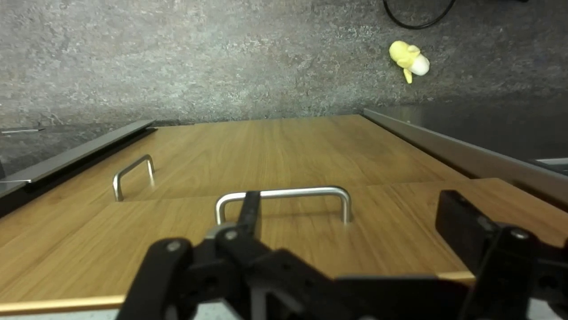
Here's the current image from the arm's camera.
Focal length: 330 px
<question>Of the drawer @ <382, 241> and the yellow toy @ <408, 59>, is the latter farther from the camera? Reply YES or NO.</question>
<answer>YES</answer>
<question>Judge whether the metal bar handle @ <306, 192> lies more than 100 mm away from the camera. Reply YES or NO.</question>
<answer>YES</answer>
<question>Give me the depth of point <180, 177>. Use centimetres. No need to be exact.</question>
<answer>45 cm</answer>
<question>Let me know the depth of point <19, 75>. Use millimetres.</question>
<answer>922 mm</answer>
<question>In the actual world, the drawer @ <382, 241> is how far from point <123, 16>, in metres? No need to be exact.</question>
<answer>0.94 m</answer>
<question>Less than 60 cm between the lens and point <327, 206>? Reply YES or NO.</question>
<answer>YES</answer>
